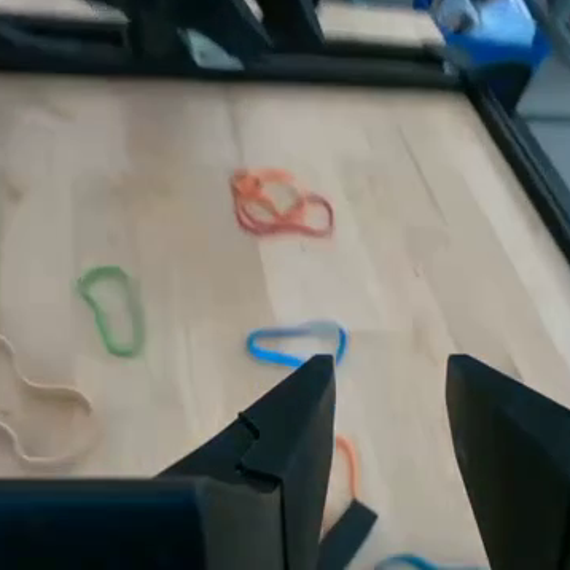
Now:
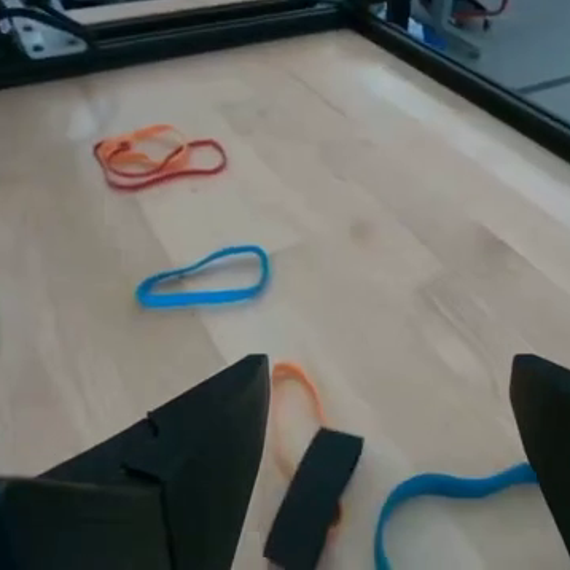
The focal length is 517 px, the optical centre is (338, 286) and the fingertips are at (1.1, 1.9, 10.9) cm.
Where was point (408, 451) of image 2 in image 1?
[404, 532]
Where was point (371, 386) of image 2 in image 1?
[393, 474]
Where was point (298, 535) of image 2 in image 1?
out of view
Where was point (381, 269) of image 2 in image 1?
[424, 375]
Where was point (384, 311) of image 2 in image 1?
[417, 413]
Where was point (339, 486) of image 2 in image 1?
[357, 552]
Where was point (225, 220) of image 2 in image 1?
[321, 290]
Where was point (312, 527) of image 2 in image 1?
out of view
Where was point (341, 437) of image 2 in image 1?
[363, 510]
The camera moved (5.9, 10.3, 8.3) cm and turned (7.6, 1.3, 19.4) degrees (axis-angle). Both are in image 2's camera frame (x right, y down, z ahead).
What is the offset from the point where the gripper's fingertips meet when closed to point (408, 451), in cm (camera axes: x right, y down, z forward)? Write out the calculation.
Same point in image 1: (404, 532)
Lens distortion: small
Corrected for the turn = (404, 532) rotated by (-7.6, -1.3, -19.4) degrees = (492, 582)
Shift in y = 582 - 451 = 131 px
Pixels from centre = 582 - 286 = 296 px
Depth = (focal length * move down - pixels from centre * move ahead) / shift = (517 * 10.3 - 296 * 8.3) / 131 = (5325.1 - 2456.8) / 131 = 2868.3 / 131 = 21.9 cm
Right of the camera = (x - centre x) * depth / focal length = (408 - 338) * 21.9 / 517 = 3.0 cm
Down from the camera = (y - centre y) * depth / focal length = (451 - 286) * 21.9 / 517 = 7.0 cm
From the fingertips = (right, down, depth) - fingertips = (3.0, 7.0, 21.9) - (1.1, 1.9, 10.9) = (1.9, 5.1, 11.0) cm
Between the fingers? no
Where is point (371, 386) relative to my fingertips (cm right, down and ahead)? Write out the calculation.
Same point in image 1: (393, 474)
Lens distortion: small
Corrected for the turn = (393, 474) rotated by (-7.6, -1.3, -19.4) degrees = (458, 525)
Shift in y = 525 - 386 = 139 px
Pixels from centre = 525 - 286 = 239 px
Depth = (focal length * move down - pixels from centre * move ahead) / shift = (517 * 10.3 - 239 * 8.3) / 139 = (5325.1 - 1983.7) / 139 = 3341.4 / 139 = 24.0 cm
Right of the camera = (x - centre x) * depth / focal length = (371 - 338) * 24.0 / 517 = 1.5 cm
Down from the camera = (y - centre y) * depth / focal length = (386 - 286) * 24.0 / 517 = 4.6 cm
From the fingertips = (right, down, depth) - fingertips = (1.5, 4.6, 24.0) - (1.1, 1.9, 10.9) = (0.4, 2.7, 13.1) cm
Between the fingers? no
